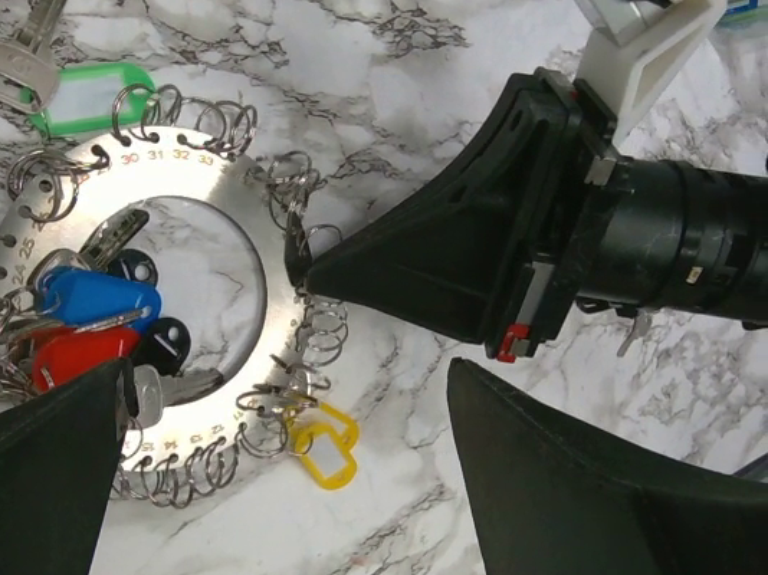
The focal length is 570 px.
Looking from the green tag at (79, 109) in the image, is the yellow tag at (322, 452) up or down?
Down
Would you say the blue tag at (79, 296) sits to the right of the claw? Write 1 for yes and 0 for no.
0
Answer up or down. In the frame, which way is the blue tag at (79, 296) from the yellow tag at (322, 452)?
Up
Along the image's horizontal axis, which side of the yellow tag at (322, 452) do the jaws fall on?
Left
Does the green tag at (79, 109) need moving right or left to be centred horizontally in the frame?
Right
